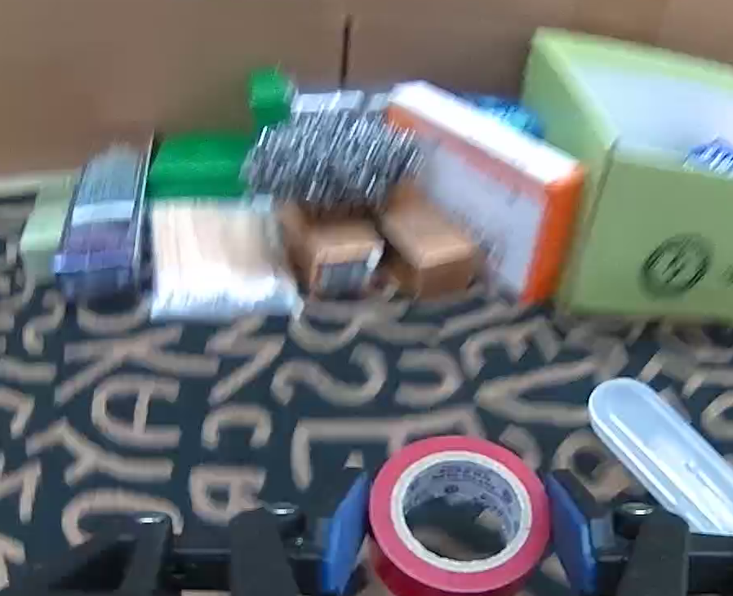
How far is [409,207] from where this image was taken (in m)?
0.29

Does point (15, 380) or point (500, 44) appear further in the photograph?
point (500, 44)

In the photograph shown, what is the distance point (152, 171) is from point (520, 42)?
0.23 metres

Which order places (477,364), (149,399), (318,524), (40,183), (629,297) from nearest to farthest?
(318,524), (149,399), (477,364), (629,297), (40,183)

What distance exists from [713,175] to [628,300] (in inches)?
2.90

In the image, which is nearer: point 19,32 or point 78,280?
point 78,280

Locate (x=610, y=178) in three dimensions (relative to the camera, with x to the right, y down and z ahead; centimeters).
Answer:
(9.9, -5.0, 23.2)

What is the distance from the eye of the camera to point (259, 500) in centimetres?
18.7

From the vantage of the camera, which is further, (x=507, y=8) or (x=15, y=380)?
(x=507, y=8)

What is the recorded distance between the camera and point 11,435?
197 mm

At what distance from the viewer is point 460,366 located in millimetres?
241

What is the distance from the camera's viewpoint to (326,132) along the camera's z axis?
259 millimetres

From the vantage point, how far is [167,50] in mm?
324

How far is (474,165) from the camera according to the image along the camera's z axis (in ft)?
0.88

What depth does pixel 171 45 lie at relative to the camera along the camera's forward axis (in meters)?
0.32

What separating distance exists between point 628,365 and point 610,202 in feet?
0.23

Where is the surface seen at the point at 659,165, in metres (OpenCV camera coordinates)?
(0.120, -0.057, 0.227)

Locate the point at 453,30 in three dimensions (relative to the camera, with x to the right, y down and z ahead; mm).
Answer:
(48, -163, 342)

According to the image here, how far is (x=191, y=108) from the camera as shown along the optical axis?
1.149 feet

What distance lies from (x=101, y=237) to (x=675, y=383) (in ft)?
0.86

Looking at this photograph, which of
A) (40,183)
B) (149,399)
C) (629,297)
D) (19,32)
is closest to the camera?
(149,399)

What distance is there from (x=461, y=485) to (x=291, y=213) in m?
0.17

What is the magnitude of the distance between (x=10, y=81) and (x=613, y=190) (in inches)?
13.68
